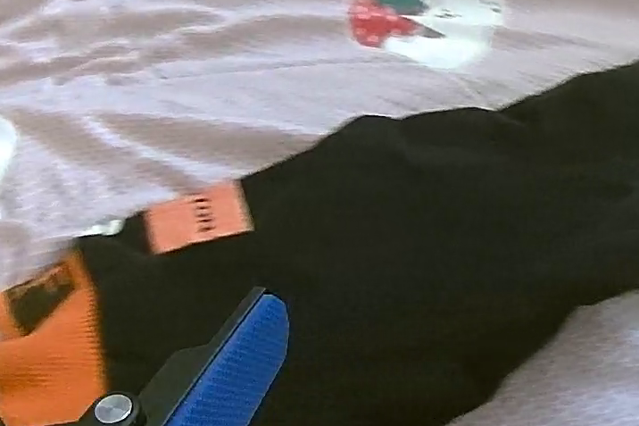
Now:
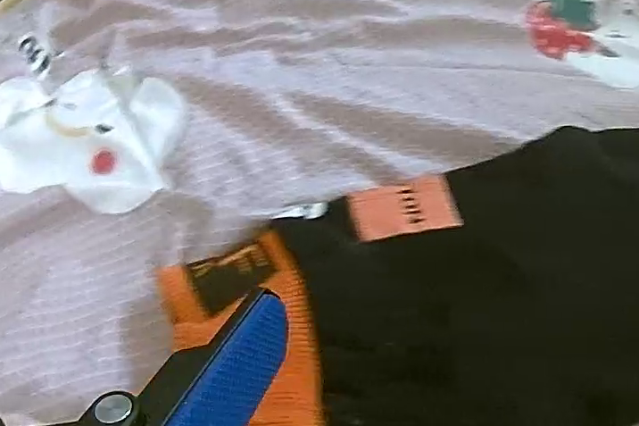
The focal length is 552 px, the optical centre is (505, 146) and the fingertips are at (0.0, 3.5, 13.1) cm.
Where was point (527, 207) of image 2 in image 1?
[314, 205]
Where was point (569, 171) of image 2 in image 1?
[364, 162]
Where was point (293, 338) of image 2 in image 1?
[85, 354]
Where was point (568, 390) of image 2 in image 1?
[342, 398]
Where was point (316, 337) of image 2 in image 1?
[103, 352]
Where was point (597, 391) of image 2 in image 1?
[382, 399]
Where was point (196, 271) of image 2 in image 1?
[15, 295]
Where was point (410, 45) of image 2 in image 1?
[231, 51]
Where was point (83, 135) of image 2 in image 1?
out of view
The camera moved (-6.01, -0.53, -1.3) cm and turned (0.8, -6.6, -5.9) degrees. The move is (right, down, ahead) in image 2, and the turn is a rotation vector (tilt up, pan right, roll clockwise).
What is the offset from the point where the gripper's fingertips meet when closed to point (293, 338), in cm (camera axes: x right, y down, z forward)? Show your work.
Match in image 1: (85, 354)
Lens distortion: too large to triangulate
Depth ~ 15.8 cm
Right of the camera ~ -6.7 cm
Down from the camera ~ 6.1 cm
Offset = (right, down, depth) - fingertips = (-6.7, 6.1, 15.8) - (0.0, 3.5, 13.1) = (-6.7, 2.6, 2.7) cm
Would the fingertips close on that exact spot? no
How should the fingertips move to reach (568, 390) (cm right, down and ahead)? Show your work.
Match in image 1: (342, 398)
Lens distortion: too large to triangulate
Depth ~ 16.5 cm
Right of the camera ~ 2.0 cm
Down from the camera ~ 7.9 cm
Offset = (right, down, depth) - fingertips = (2.0, 7.9, 16.5) - (0.0, 3.5, 13.1) = (2.0, 4.4, 3.4) cm
Would the fingertips close on that exact spot? no
